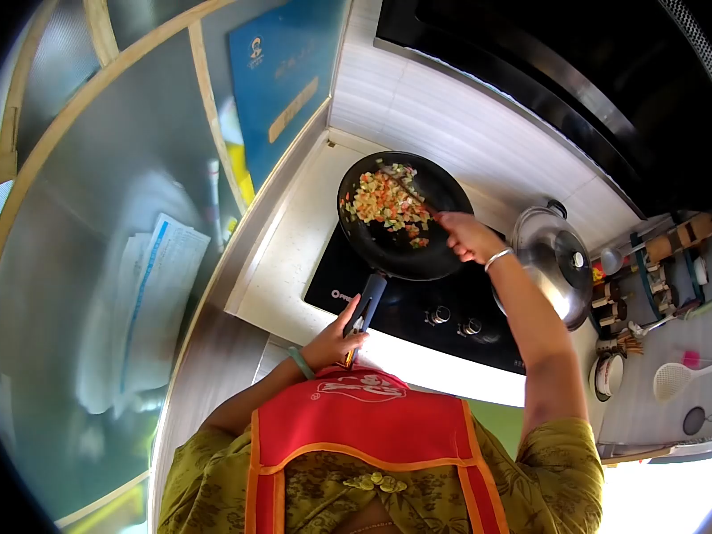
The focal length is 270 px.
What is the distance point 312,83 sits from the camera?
500 millimetres

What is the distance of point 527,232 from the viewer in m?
0.59

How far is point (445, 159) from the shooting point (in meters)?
0.75

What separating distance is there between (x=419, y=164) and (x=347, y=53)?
351mm

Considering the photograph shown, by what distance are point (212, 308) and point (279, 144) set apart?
355 mm

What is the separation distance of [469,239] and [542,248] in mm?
295

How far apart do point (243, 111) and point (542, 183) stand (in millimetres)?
818

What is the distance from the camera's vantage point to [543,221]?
2.032 feet

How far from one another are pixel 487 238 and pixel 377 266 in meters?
0.22

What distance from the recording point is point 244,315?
61.1 cm

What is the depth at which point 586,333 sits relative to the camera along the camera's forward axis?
762 mm

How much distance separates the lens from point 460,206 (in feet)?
2.00

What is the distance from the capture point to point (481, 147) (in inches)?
25.58

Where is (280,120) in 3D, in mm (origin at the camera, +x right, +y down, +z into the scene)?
(-148, -276, 454)

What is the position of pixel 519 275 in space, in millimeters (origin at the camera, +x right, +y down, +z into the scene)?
(242, 14, 356)

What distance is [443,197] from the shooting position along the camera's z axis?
639 mm

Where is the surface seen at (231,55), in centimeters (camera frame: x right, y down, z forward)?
(-15.3, -24.3, 22.3)
